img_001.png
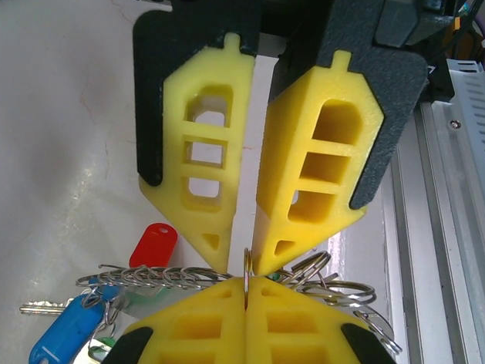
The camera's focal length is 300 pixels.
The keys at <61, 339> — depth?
Roughly 164 mm.
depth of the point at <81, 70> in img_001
Roughly 278 mm.
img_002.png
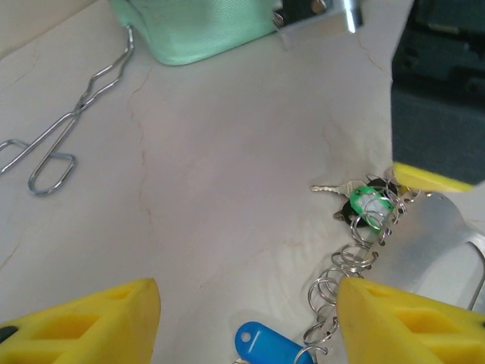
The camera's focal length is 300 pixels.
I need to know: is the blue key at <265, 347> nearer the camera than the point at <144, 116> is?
Yes.
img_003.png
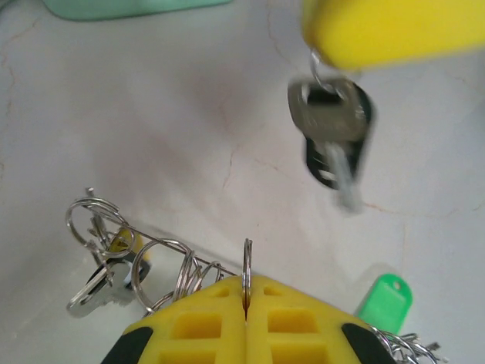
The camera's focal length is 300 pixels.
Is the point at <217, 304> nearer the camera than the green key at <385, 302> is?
Yes.
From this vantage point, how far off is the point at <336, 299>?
Roughly 178 mm.
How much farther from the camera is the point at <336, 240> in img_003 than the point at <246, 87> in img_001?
135 mm.
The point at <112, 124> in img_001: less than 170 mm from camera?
No.
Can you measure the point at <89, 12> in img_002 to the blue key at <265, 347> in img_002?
Roughly 518 mm.
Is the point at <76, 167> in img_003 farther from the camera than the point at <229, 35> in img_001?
Yes.
